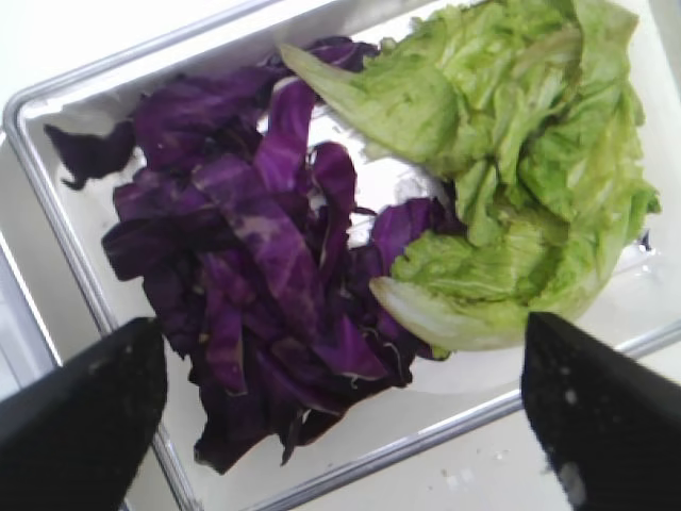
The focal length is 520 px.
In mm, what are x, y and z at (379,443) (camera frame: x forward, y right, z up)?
(203, 15, -82)

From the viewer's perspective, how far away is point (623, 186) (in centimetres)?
17.7

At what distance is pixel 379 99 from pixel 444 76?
0.076 ft

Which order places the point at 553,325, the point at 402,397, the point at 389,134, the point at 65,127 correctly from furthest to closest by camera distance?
the point at 402,397, the point at 389,134, the point at 65,127, the point at 553,325

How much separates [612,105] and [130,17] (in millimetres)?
164

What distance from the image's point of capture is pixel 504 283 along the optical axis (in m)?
0.182

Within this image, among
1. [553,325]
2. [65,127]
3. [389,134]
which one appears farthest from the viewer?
[389,134]

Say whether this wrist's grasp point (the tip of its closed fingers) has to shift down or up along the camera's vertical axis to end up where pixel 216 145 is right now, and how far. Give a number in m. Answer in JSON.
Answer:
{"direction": "up", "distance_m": 0.056}

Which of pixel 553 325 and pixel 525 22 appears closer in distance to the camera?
pixel 553 325

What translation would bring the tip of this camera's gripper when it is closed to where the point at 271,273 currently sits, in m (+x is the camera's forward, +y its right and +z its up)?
(0.039, -0.023, 0.015)

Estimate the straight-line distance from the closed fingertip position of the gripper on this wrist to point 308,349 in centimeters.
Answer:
5.4

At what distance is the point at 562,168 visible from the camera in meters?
0.178

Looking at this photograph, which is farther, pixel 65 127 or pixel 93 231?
pixel 93 231

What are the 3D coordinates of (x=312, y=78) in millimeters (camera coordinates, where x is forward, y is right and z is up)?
(170, -10, 50)

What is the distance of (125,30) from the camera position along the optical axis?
18.1 centimetres

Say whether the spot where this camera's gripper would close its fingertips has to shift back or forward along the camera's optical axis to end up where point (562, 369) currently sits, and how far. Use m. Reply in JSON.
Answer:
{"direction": "back", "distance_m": 0.019}

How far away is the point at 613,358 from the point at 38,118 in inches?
5.99

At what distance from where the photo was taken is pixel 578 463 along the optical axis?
98mm

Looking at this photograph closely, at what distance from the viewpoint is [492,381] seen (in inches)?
8.05

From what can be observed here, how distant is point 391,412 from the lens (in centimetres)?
20.2

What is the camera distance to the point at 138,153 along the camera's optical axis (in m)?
0.185

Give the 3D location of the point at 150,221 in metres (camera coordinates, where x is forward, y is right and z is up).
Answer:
(0.159, -0.058, 0.003)

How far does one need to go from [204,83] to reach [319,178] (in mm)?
48

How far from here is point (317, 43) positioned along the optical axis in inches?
6.98

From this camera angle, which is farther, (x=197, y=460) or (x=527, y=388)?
(x=197, y=460)

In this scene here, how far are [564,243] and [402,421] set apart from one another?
90 mm

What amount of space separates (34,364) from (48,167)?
8.4cm
